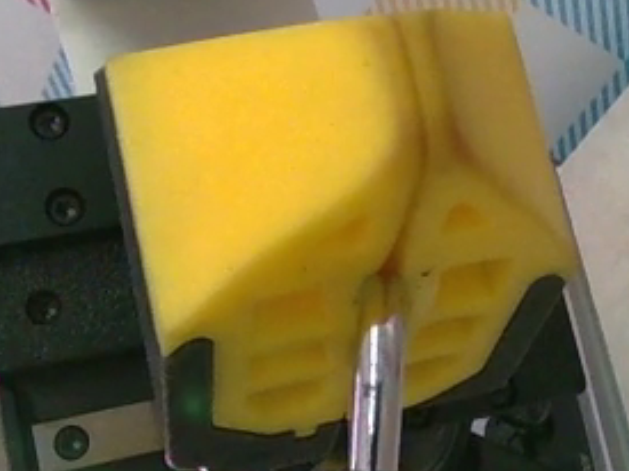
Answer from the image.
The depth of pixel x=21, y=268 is 147 mm.
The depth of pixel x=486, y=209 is 85 mm.
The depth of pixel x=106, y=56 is 163 mm.
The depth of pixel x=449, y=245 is 89 mm.
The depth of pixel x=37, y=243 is 147 mm.
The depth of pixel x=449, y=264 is 91 mm.
